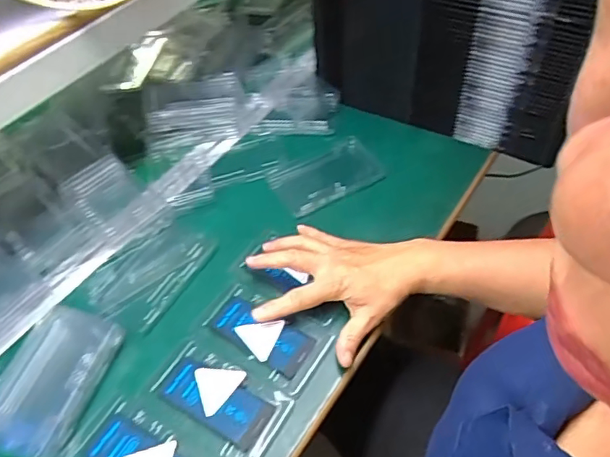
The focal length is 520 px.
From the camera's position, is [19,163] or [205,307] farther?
[19,163]

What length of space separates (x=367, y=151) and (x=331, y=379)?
1.009 feet

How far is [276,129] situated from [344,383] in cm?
36.5

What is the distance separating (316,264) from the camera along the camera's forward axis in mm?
516

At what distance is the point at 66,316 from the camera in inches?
19.71

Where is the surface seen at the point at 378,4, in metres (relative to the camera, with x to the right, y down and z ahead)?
(0.085, -0.261, 0.609)

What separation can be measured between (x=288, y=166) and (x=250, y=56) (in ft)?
0.725

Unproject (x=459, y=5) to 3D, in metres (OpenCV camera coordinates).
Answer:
(0.168, -0.242, 0.565)

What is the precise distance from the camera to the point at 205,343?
0.507 m

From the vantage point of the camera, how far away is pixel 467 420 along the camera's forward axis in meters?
0.308

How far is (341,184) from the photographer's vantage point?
2.050 ft

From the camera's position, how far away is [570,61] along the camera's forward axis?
558 mm

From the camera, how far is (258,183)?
0.649 m

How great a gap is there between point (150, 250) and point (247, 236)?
0.110 metres

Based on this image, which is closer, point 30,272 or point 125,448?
point 125,448

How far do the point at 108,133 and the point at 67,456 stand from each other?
406 millimetres

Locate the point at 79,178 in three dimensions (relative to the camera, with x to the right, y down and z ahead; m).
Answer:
(-0.264, -0.059, 0.610)

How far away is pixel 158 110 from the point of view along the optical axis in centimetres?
68.0

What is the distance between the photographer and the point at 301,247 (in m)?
0.532

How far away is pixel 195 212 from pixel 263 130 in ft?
0.521

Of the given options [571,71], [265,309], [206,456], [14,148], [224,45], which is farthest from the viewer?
[224,45]

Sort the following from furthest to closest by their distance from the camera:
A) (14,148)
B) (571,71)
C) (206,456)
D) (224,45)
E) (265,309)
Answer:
(224,45), (14,148), (571,71), (265,309), (206,456)
